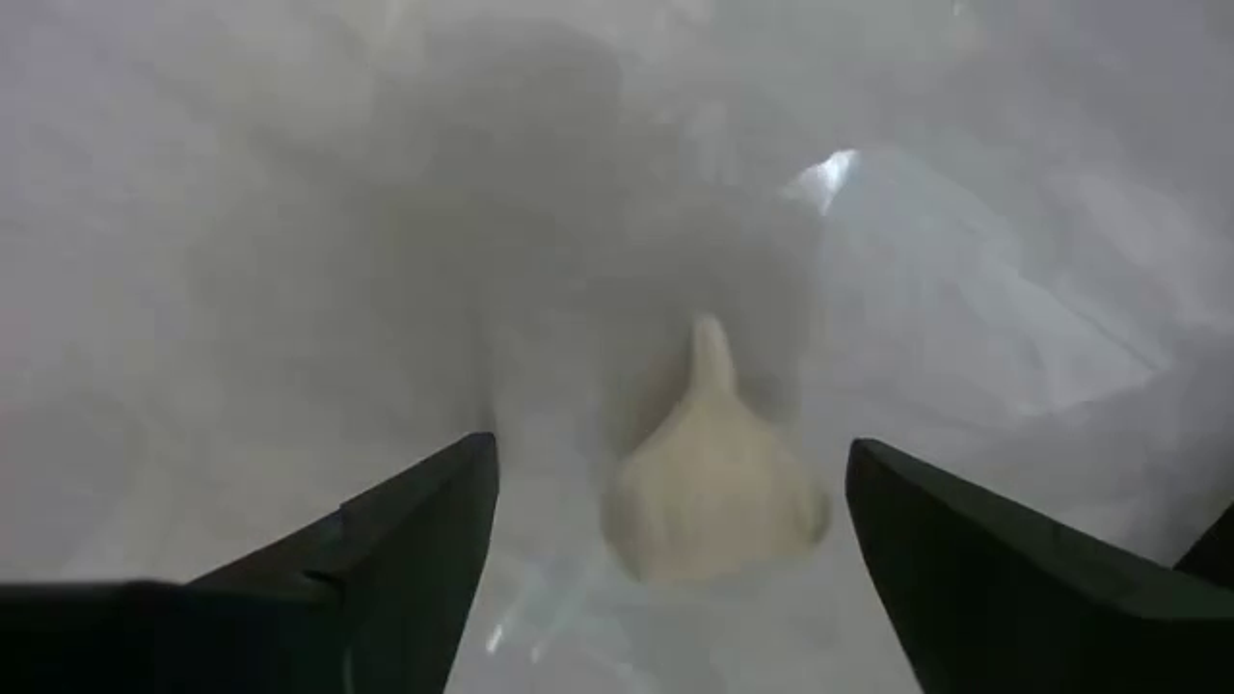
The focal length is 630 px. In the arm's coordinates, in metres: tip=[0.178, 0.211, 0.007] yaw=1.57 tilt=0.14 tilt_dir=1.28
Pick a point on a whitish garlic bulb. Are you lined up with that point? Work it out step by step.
Whitish garlic bulb: pixel (714, 484)
Spot straight below the gripper: (681, 457)
Offset right in the picture ≈ 0.002 m
Offset up in the picture ≈ 0.004 m
Picture right, in the arm's axes = (cos(yaw), sin(yaw)) = (cos(1.57), sin(1.57)) = (0.001, 1.000)
Picture up, in the arm's axes = (-sin(yaw), cos(yaw)) = (-1.000, 0.001)
Move = offset right × picture right + offset up × picture up = 0.002 × (0.001, 1.000) + 0.004 × (-1.000, 0.001) = (-0.004, 0.002) m
Goal = tip + move = (0.178, 0.211) + (-0.004, 0.002) = (0.174, 0.213) m
Distance to move = √((-0.004)² + 0.002²) = 0.004 m
Lined up (within 0.02 m)? 0.004 < 0.02, so yes
